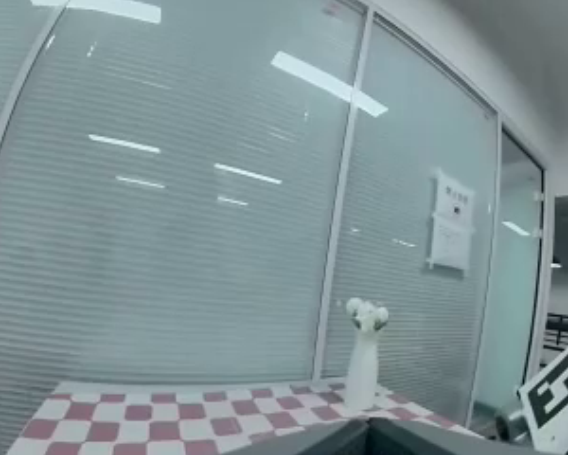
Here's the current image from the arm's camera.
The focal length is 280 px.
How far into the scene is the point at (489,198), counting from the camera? about 1.402 meters
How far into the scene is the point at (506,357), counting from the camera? about 1.460 meters
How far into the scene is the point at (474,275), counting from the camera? about 1.301 meters
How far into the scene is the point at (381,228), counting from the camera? about 1.099 meters
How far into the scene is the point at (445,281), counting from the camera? about 1.216 meters
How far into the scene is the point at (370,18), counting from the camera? about 1.160 meters
